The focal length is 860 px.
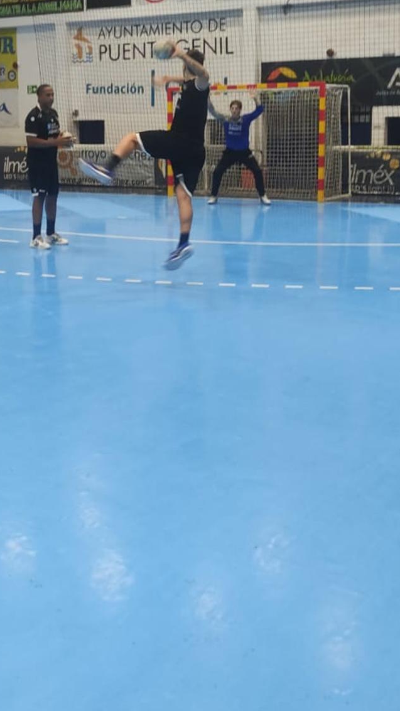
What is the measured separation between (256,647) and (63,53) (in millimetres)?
21672

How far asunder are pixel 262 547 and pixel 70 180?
63.8ft

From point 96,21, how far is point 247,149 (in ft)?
28.9

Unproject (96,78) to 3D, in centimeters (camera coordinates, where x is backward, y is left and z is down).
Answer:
(-2191, 271, -728)

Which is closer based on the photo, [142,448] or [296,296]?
[142,448]

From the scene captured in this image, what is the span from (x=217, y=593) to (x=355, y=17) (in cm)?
1793

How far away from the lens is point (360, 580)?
3219 mm

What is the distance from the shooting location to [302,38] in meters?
19.3

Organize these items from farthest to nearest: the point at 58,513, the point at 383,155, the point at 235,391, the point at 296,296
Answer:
the point at 383,155, the point at 296,296, the point at 235,391, the point at 58,513

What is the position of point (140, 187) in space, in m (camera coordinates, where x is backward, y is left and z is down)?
(-19.82, 1.39, -3.92)

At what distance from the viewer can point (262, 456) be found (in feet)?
14.1

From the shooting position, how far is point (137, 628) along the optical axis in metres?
2.91

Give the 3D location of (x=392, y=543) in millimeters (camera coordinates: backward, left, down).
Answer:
(-3487, -730, 707)

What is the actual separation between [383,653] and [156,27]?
20.3 metres

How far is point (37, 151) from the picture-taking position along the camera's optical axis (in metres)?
9.97

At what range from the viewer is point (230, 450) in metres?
4.38

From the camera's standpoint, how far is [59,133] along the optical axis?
9.76 m

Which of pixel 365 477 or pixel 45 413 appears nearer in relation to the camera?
pixel 365 477

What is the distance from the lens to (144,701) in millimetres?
2562

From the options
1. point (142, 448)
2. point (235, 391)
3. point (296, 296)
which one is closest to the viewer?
point (142, 448)

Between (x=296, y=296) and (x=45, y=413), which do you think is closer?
(x=45, y=413)

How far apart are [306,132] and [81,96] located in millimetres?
7365

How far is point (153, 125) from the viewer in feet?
70.6
